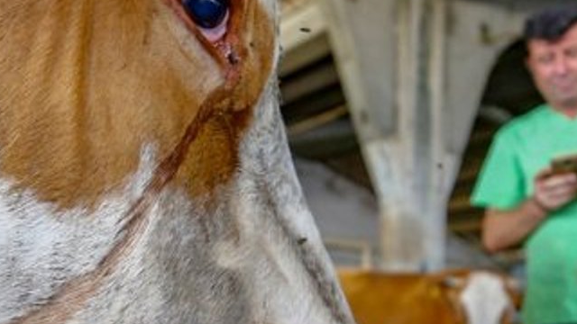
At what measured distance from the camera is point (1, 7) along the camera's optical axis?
0.80 meters

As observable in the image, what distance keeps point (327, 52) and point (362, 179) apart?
9.23m

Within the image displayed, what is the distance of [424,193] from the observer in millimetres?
6391

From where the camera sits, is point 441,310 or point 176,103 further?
point 441,310

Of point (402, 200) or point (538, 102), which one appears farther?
point (538, 102)

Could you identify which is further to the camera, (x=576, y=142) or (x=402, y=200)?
(x=402, y=200)

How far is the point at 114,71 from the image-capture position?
816 mm

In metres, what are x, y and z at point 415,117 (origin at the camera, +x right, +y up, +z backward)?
(0.77, 0.27, -6.51)

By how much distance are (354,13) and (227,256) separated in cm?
564

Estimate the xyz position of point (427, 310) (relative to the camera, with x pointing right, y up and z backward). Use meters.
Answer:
(0.85, -0.91, -6.51)

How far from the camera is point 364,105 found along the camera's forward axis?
21.1 feet

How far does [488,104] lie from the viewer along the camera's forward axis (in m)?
11.2

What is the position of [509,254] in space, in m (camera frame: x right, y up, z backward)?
(3.32, -1.38, -15.94)

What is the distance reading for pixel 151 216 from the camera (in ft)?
2.68

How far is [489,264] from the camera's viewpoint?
17564 mm

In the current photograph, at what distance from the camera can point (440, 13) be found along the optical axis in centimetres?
673

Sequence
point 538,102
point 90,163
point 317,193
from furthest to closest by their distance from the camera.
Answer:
1. point 317,193
2. point 538,102
3. point 90,163

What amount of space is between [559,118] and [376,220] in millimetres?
16137

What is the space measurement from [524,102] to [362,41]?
17.2 ft

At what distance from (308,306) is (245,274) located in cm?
7

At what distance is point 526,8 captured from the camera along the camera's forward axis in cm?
700

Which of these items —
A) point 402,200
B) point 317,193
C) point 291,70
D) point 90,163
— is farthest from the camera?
point 317,193

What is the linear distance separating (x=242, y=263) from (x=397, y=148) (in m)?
5.67
